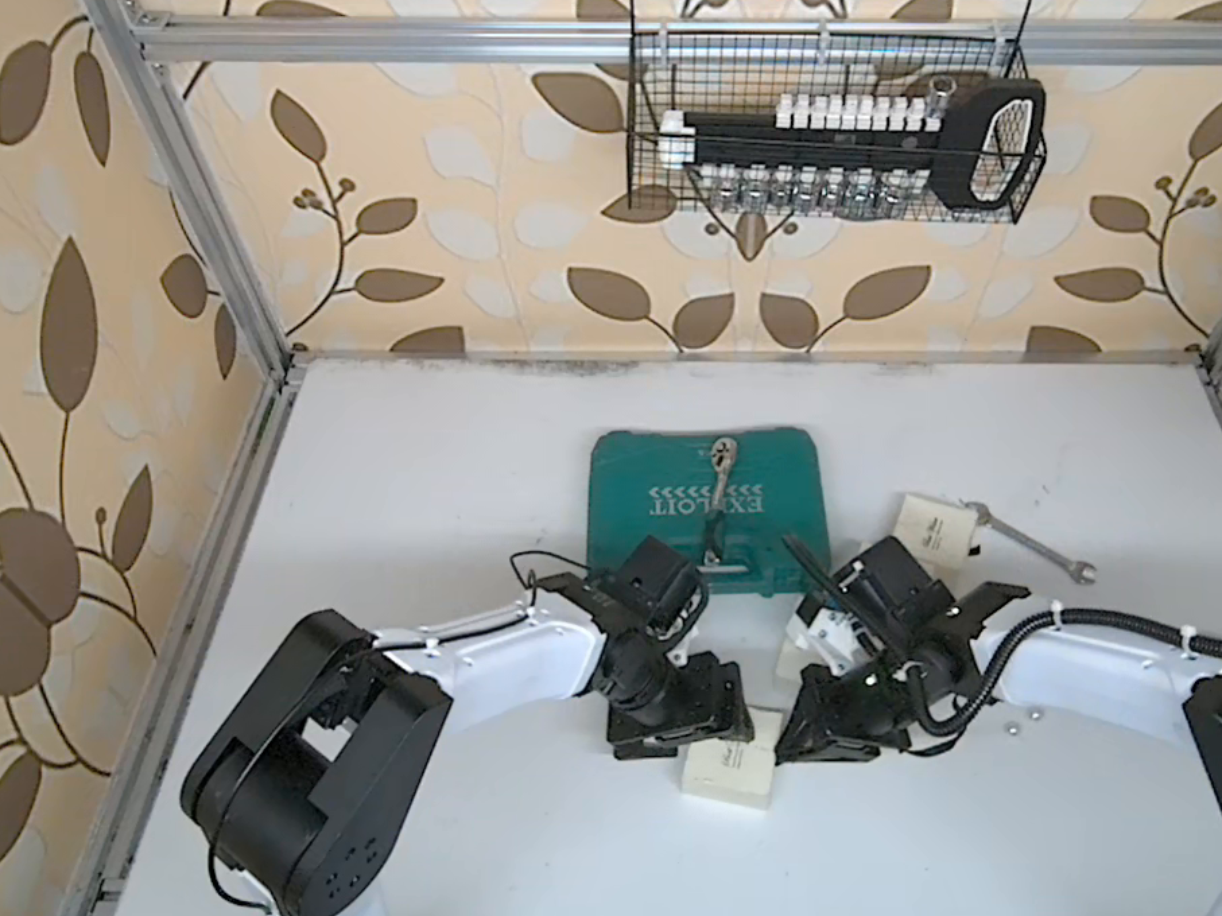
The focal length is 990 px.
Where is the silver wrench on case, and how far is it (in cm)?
(722, 454), 104.7 cm
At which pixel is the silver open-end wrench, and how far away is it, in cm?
(1082, 570), 102.9 cm
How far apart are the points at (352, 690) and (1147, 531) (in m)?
0.862
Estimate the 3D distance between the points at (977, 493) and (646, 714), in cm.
49.4
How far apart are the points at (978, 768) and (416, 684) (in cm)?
58.6
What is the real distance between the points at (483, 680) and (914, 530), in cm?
59.8
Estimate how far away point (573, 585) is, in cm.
70.9
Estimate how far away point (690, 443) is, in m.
1.071
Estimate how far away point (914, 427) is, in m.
1.184
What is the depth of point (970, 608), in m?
0.692
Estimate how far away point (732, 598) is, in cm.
100.2
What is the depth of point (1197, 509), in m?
1.088
